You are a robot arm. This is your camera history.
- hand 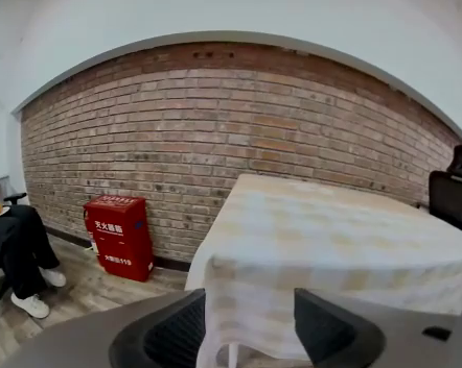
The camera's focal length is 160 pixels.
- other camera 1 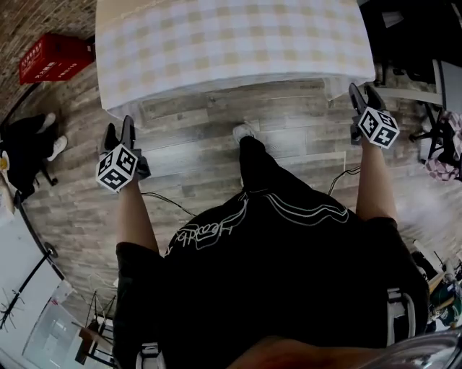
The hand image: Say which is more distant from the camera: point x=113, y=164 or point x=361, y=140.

Point x=113, y=164

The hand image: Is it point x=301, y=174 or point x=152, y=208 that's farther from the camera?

Point x=152, y=208

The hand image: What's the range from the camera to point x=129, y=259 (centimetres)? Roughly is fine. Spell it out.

Ninety centimetres

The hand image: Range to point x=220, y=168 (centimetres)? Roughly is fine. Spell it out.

Ninety-one centimetres

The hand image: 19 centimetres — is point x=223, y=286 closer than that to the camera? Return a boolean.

True

